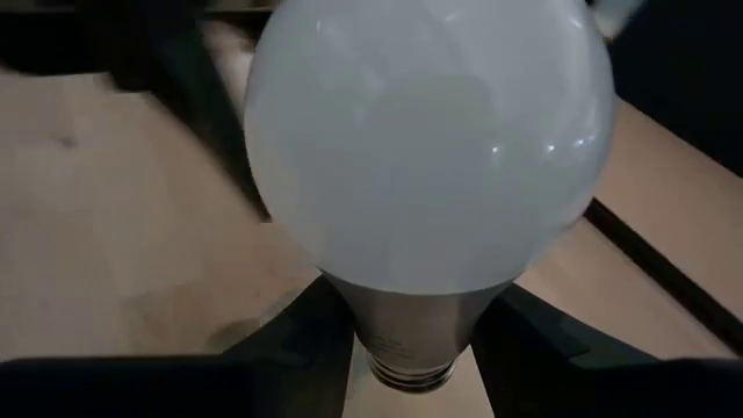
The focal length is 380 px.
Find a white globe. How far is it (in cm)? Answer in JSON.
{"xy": [430, 151], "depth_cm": 5.5}
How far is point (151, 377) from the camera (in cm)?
3.6
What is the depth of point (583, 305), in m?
0.335
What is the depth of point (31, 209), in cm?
21.5
